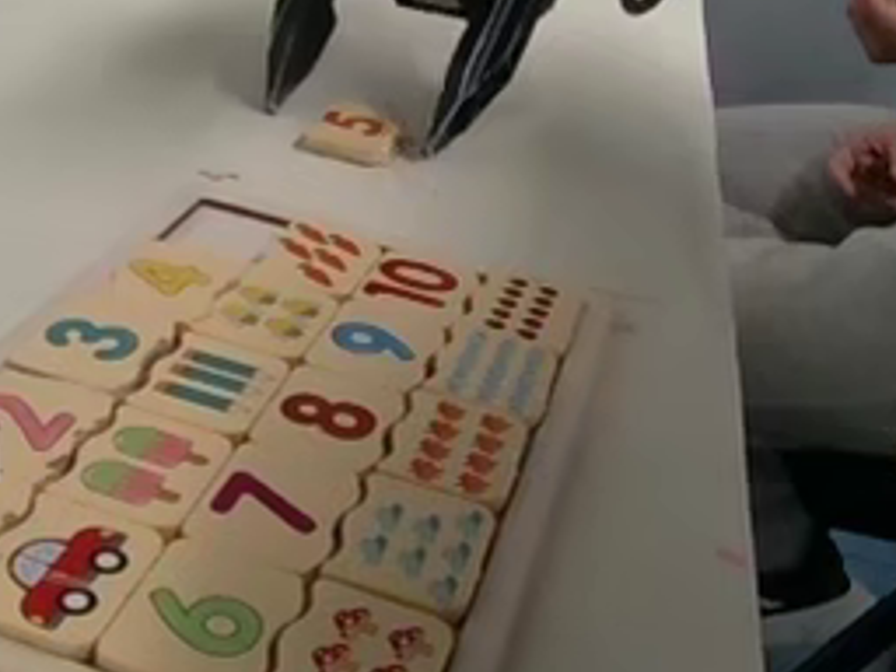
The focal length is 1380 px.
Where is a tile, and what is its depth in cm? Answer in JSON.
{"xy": [197, 631], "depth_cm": 24.2}
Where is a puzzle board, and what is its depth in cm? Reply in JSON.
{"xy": [281, 435], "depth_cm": 29.8}
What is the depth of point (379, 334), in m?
0.344
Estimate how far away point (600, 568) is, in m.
0.283
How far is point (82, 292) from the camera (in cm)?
34.4
